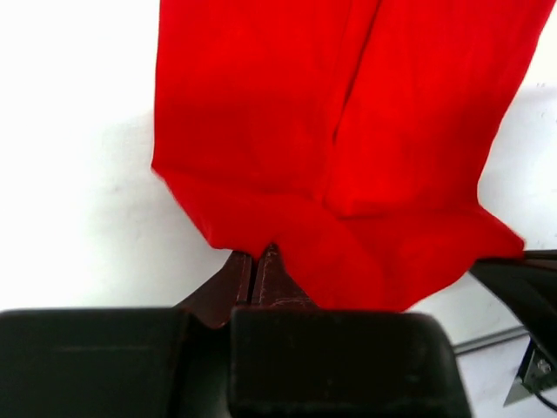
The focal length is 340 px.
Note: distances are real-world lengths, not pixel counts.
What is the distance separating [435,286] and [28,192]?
0.825 ft

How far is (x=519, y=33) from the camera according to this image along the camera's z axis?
0.22m

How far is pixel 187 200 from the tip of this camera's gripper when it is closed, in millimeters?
75

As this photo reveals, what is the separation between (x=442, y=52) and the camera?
0.21 meters

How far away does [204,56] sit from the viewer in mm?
186

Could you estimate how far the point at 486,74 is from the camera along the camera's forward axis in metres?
0.23

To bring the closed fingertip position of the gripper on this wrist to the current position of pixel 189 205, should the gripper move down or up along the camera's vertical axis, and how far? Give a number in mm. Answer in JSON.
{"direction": "up", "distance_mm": 21}

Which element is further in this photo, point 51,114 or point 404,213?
point 404,213

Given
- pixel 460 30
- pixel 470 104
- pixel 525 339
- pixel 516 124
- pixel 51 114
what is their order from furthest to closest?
pixel 525 339 → pixel 516 124 → pixel 470 104 → pixel 460 30 → pixel 51 114

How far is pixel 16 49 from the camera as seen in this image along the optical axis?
0.555ft

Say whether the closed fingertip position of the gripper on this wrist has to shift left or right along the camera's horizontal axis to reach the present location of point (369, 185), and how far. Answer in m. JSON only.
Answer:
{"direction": "right", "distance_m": 0.072}

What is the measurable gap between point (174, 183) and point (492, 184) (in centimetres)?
24.4

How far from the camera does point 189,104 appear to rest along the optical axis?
0.19 m

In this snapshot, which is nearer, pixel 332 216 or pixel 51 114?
pixel 51 114

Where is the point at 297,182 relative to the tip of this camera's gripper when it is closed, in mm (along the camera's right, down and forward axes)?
(22, -36, 73)

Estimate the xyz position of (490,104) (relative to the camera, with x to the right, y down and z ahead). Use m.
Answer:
(0.152, -0.075, 0.236)

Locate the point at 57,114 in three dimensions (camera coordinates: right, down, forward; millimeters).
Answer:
(-117, -53, 185)

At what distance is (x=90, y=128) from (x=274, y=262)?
14.2 centimetres

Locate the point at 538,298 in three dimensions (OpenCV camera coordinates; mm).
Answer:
(148, 48, 188)

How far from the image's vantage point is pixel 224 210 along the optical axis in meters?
0.21

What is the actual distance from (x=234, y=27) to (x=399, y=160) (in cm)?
13.5

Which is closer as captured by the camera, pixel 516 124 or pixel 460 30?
pixel 460 30

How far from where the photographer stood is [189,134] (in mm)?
199

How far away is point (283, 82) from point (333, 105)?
3.6cm

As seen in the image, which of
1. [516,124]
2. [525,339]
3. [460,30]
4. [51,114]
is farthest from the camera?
[525,339]

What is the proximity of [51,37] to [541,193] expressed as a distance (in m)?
0.37

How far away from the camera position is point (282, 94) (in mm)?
204
